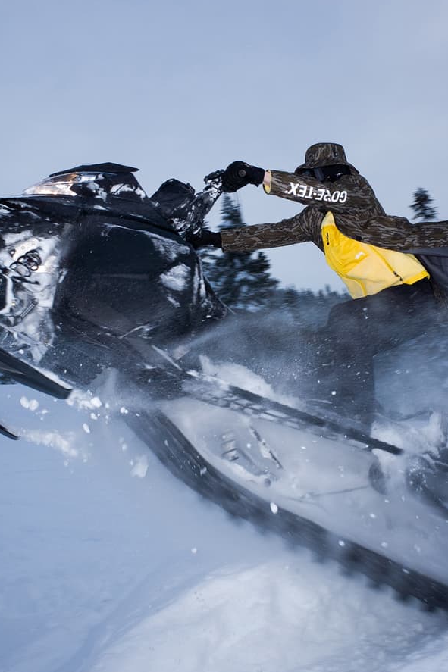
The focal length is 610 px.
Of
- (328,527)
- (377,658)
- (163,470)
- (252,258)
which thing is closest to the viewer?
(377,658)

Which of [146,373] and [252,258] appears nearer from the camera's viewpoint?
[146,373]

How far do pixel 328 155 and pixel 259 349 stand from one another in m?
0.95

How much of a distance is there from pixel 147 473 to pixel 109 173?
2023 millimetres

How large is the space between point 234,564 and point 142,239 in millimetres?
1645

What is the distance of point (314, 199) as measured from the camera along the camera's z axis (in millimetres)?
2618

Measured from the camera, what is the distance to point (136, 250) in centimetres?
250

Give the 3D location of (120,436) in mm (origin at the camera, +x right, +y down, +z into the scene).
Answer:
(-669, 645, 3886)

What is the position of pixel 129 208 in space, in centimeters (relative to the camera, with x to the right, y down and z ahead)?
(-39, -52, 254)

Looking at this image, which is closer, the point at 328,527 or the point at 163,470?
the point at 328,527

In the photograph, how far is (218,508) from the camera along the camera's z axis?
11.5 feet

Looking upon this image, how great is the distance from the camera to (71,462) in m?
4.95

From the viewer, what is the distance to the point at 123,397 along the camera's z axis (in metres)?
2.90

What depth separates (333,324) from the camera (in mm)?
2941

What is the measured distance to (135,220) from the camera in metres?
2.52

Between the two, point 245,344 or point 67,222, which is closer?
point 67,222

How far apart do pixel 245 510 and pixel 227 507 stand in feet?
0.59

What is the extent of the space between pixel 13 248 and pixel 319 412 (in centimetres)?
154

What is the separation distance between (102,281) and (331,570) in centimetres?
178

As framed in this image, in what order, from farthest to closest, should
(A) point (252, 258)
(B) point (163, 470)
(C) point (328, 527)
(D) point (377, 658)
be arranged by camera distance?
(A) point (252, 258) → (B) point (163, 470) → (C) point (328, 527) → (D) point (377, 658)

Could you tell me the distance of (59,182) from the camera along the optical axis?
254 centimetres

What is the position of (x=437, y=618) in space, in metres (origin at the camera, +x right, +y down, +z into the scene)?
(0.98, 1.29, 2.68)

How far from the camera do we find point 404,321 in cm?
281
